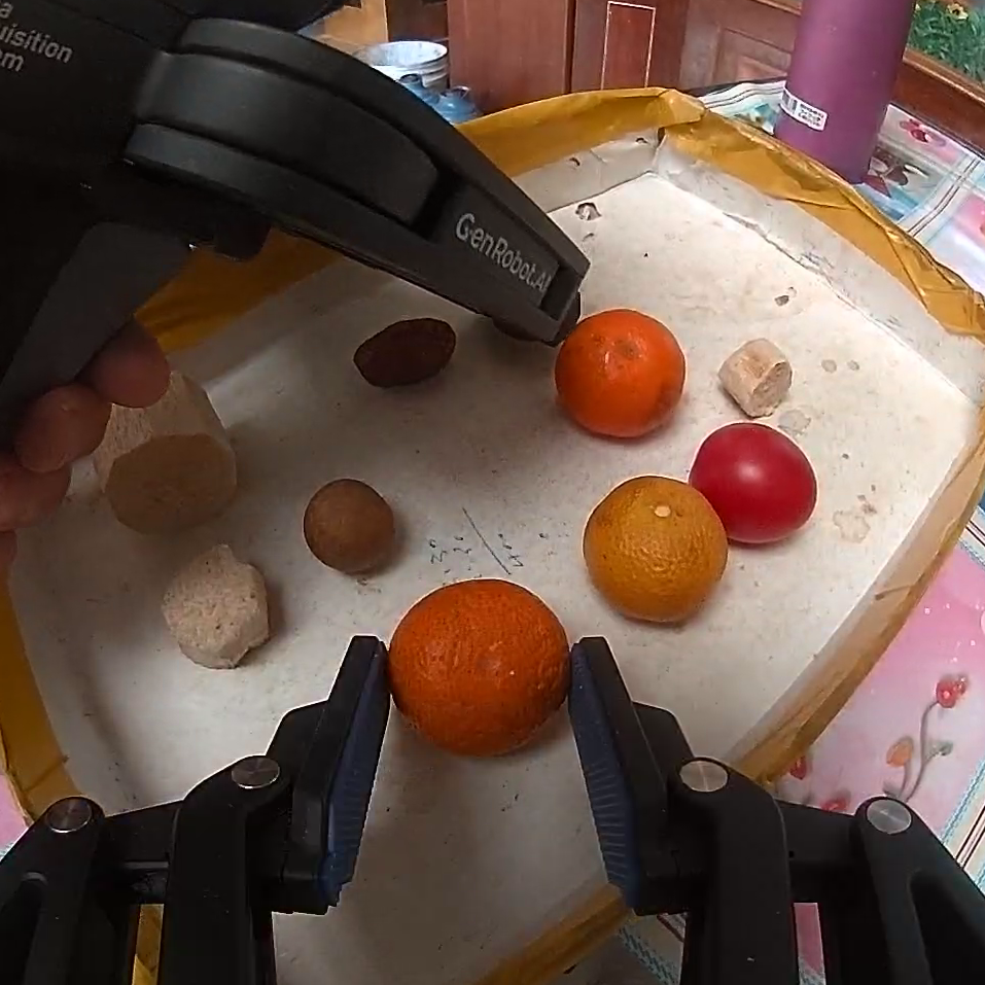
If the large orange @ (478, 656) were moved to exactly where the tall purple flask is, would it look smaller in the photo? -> yes
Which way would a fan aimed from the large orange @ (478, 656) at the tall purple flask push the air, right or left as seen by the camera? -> right
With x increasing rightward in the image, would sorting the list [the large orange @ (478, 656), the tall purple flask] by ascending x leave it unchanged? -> yes
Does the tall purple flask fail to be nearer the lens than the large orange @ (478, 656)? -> yes
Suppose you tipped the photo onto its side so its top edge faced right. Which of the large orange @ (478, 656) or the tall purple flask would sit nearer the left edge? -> the large orange
